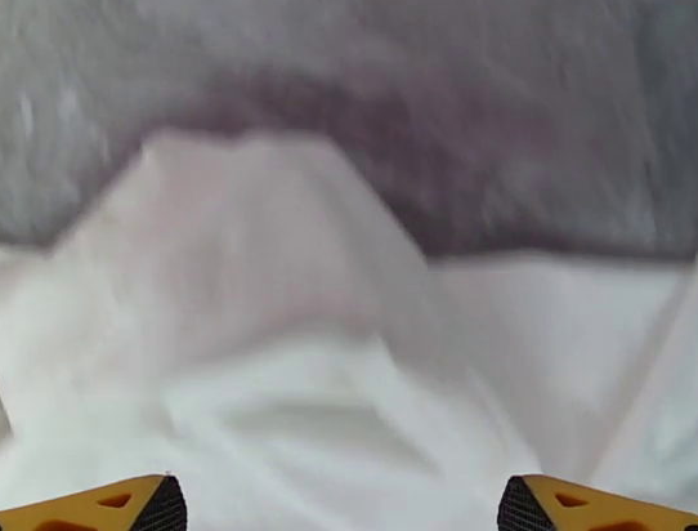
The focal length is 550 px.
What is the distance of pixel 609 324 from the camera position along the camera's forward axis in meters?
0.18

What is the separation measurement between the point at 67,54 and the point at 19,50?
4.2cm

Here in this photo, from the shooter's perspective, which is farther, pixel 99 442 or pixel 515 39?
pixel 99 442

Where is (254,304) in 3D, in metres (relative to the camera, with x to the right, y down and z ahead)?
(-0.035, 0.015, 0.200)

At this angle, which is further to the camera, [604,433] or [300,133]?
[300,133]

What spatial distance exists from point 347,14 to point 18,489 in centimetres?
27.7

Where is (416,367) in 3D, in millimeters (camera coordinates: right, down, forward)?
(24, 36, 191)

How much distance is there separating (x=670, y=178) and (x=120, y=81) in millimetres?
238

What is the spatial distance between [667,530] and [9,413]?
0.894 ft

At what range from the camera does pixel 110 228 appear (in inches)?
8.24

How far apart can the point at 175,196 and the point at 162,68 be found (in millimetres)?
62

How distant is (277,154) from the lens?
0.20m

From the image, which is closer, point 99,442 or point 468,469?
point 468,469

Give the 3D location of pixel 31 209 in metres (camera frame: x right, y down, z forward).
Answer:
(-0.153, -0.025, 0.228)

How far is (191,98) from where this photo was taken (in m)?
0.21

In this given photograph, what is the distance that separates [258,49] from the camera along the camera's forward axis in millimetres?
211

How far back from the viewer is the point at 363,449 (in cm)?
19.3

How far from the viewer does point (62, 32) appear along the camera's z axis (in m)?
0.23

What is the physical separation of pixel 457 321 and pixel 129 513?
0.14 metres

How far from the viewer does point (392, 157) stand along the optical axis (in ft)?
0.65

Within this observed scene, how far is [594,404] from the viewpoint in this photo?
178mm
